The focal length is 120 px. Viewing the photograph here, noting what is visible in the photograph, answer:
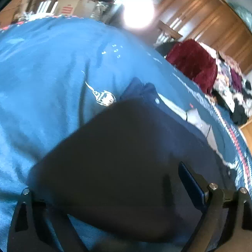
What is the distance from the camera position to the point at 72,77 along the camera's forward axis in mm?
149

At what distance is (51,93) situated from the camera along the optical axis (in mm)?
116

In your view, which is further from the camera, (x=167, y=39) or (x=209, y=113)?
(x=167, y=39)

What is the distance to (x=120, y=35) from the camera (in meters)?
0.490

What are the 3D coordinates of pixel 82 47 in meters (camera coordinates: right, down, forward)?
(-0.099, -0.170, 0.206)

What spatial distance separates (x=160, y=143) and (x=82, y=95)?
0.403 ft

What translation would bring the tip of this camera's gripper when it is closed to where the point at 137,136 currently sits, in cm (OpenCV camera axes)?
(0.4, -2.6, 1.1)

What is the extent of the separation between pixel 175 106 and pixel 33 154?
1.076 ft

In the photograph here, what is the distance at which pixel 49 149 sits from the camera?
0.288 feet

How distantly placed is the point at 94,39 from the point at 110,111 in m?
0.279

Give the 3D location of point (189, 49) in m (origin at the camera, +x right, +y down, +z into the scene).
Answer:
(0.725, -0.921, 1.057)

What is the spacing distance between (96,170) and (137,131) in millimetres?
73

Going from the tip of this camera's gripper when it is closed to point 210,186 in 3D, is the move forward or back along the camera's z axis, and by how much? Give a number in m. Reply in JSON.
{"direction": "back", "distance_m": 0.066}

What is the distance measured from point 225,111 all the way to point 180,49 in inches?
37.47

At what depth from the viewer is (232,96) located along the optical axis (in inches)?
44.10

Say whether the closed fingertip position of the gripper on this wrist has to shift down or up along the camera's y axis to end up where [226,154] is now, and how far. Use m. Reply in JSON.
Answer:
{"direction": "down", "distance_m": 0.088}

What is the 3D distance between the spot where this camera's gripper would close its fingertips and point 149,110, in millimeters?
94

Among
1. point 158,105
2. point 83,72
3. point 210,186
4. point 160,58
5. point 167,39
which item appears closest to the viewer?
point 210,186

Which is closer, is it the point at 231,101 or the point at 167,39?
the point at 231,101

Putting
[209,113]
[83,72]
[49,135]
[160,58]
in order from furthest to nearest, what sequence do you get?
[160,58], [209,113], [83,72], [49,135]

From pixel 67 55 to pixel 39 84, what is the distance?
0.094m

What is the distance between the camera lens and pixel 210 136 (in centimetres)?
32.6

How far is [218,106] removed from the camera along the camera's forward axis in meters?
1.111

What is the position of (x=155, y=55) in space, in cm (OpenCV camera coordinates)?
(19.1, -48.8, 69.2)

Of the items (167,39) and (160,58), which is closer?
(160,58)

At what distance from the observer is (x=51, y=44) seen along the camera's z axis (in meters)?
0.149

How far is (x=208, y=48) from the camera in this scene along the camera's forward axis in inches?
47.68
